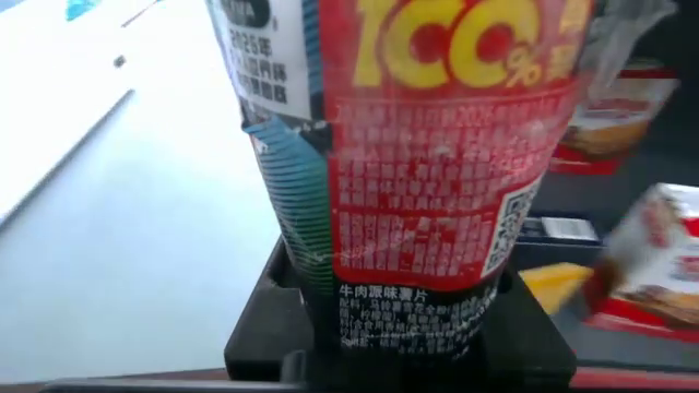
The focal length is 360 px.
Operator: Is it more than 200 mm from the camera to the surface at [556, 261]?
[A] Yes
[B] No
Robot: A
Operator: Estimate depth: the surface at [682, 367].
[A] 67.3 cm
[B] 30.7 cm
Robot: B
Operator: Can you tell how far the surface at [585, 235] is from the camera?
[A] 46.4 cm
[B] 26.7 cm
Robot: B
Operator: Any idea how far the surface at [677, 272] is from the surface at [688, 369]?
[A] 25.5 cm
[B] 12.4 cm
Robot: B
